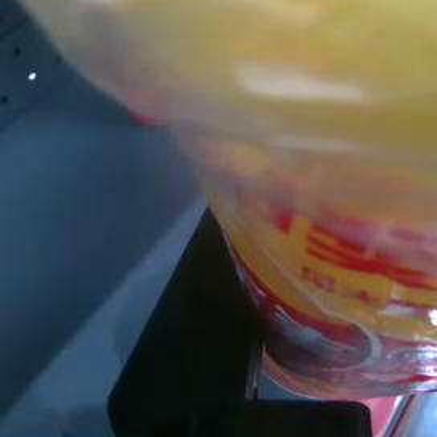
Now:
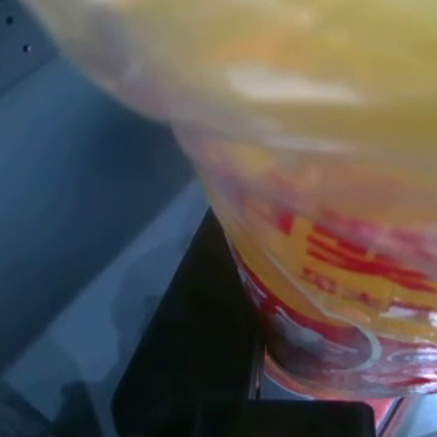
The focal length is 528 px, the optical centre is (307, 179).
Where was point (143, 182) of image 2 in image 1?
[125, 229]
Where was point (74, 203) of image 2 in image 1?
[56, 253]
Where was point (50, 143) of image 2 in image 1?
[31, 194]
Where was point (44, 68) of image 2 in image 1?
[23, 117]
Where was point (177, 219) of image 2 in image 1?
[159, 265]
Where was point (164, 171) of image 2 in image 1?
[145, 216]
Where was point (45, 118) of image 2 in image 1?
[25, 167]
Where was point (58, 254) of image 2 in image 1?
[42, 307]
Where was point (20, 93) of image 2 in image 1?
out of view
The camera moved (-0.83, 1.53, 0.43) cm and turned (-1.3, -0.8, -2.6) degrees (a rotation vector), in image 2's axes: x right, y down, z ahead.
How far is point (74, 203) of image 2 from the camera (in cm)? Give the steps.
Match in image 1: (56, 253)
Lens distortion: small
With the camera's turn undone = (56, 253) rotated by (1.3, 0.8, 2.6) degrees = (63, 229)
Disparity in y = 229 − 203 = 26 px
Pixels from centre = 229 − 179 = 50 px
Depth = (focal length × move down − pixels from centre × move ahead) / disparity = (528 × 1.53 − 50 × 0.43) / 26 = (807.84 − 21.5) / 26 = 786.34 / 26 = 30.2 cm
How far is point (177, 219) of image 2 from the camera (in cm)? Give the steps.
Match in image 1: (159, 265)
Lens distortion: small
With the camera's turn undone = (159, 265) rotated by (1.3, 0.8, 2.6) degrees = (164, 246)
Disparity in y = 246 − 219 = 27 px
Pixels from centre = 246 − 179 = 67 px
Depth = (focal length × move down − pixels from centre × move ahead) / disparity = (528 × 1.53 − 67 × 0.43) / 27 = (807.84 − 28.81) / 27 = 779.03 / 27 = 28.9 cm
